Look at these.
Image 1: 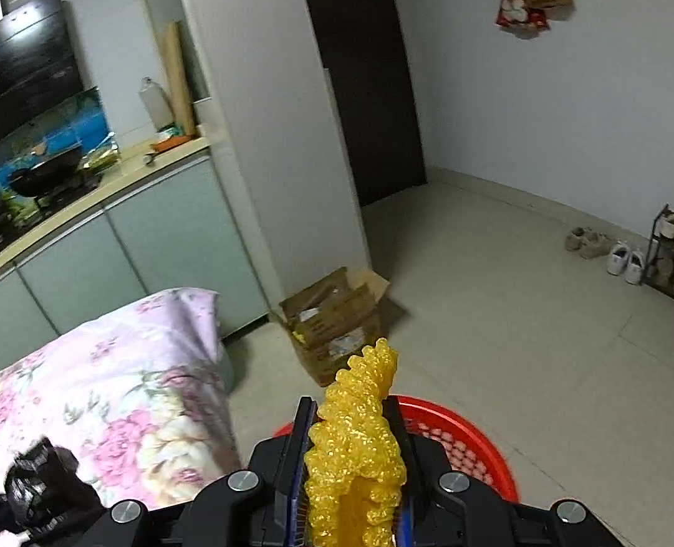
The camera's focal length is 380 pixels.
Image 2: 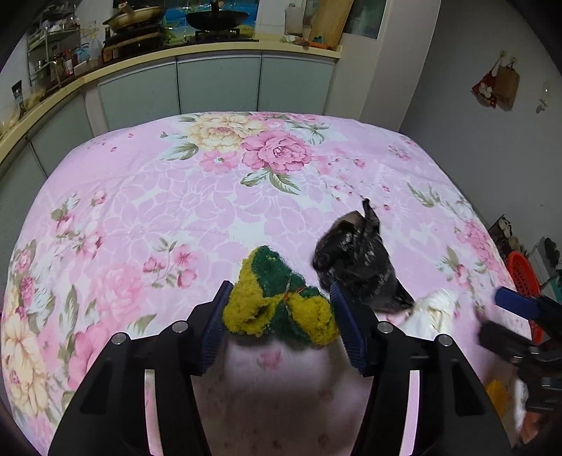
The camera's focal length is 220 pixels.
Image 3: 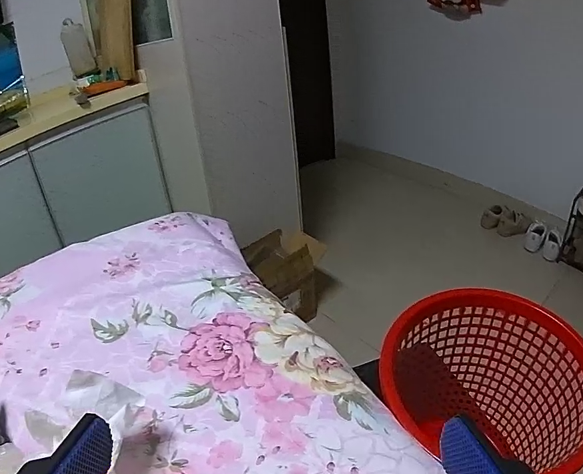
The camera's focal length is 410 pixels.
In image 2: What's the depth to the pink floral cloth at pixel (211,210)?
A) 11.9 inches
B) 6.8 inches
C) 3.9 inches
B

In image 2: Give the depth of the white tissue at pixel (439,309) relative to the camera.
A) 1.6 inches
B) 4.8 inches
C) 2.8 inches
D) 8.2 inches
B

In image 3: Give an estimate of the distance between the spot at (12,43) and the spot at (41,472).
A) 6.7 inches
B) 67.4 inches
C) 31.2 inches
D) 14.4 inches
B

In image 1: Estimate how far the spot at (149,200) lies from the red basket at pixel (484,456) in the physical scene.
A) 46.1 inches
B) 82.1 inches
A

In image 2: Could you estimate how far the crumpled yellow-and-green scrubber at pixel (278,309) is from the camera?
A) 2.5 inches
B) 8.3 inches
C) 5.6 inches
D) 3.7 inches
D

